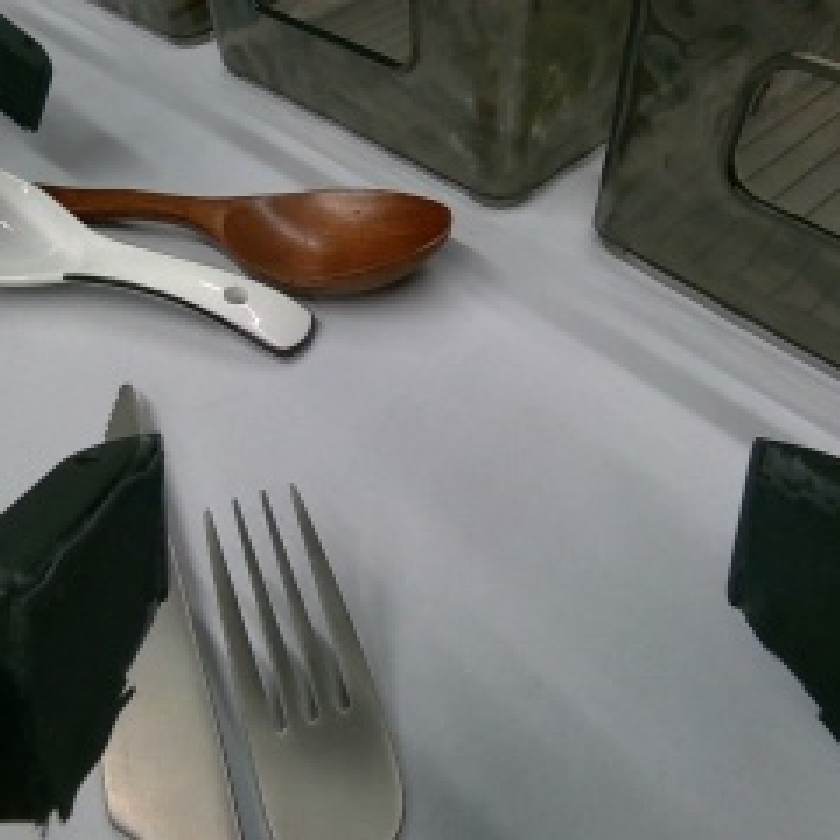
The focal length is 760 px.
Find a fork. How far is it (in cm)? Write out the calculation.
Location: (327, 764)
Endpoints: (232, 691), (361, 657)
Span in the image = √((361 - 232)² + (691 - 657)²) = 133 px
Real span ≈ 2.4 cm
Distance from the camera = focal length × real span / span in the image = 760 × 2.4 / 133 = 13.7 cm
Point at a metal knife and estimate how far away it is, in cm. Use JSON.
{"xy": [169, 799], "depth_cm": 12.5}
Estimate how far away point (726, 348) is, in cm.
18.1
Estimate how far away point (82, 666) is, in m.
0.070
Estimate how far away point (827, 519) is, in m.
0.077
